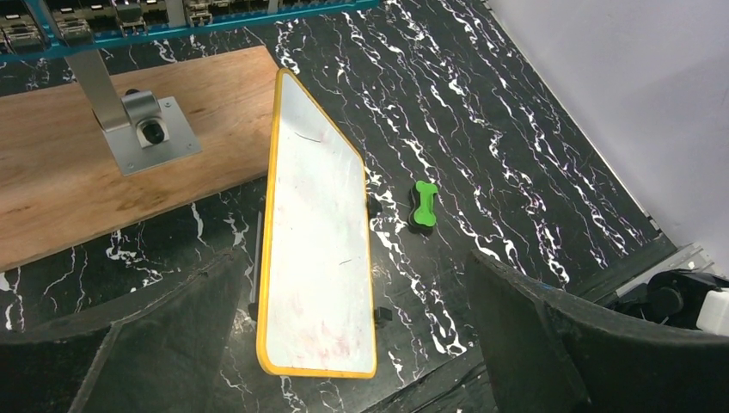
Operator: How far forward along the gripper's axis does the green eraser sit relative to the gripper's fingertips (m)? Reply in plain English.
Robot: Along the gripper's pointing direction, the green eraser lies ahead of the fingertips by 0.301 metres.
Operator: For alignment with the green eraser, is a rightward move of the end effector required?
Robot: Yep.
